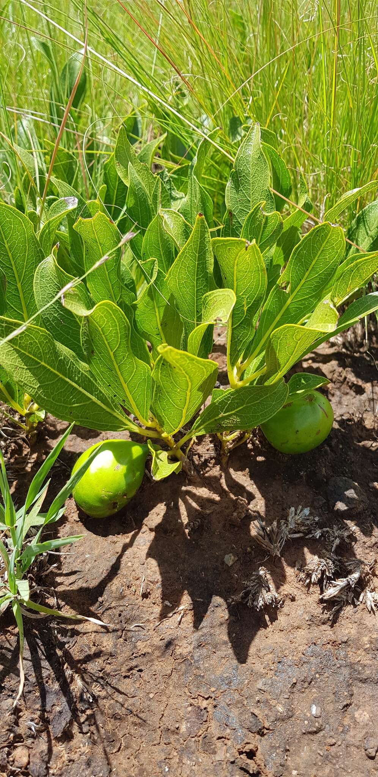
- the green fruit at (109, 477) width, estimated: 4.4 centimeters
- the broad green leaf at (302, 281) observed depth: 36.2 centimeters
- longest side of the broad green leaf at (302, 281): 7.8 centimeters
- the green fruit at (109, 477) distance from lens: 36.9 centimeters
